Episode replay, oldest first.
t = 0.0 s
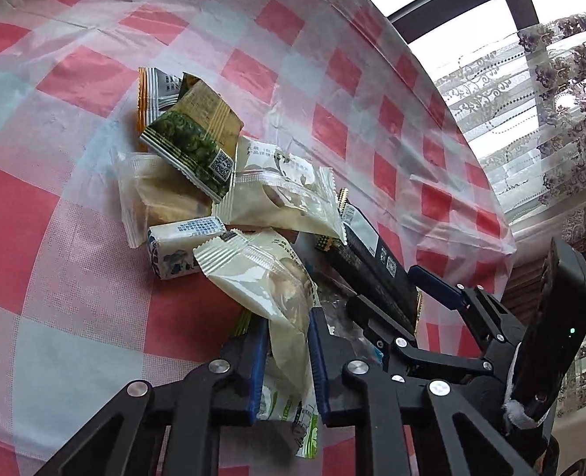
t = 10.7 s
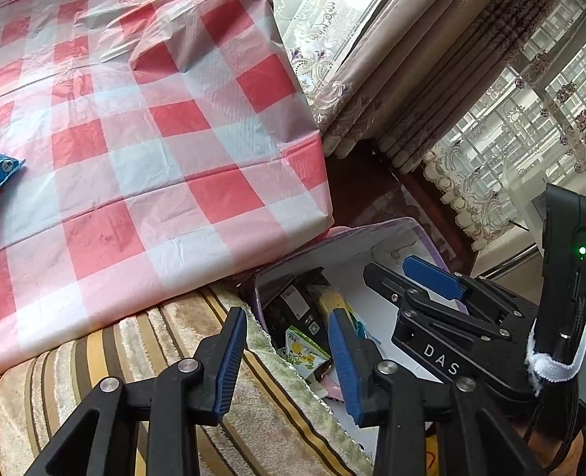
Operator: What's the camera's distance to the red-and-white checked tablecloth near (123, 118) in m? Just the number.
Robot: 0.22
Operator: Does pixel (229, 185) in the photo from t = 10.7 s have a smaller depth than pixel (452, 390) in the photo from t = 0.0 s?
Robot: No
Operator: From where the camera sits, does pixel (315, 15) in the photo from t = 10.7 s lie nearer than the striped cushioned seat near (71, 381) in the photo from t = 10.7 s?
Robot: No
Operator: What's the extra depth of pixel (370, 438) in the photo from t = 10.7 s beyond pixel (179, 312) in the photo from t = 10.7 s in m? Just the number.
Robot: 0.12
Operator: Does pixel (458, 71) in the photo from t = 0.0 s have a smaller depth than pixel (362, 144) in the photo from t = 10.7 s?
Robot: Yes
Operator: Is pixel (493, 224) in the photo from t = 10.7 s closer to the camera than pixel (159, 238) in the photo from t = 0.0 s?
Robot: No
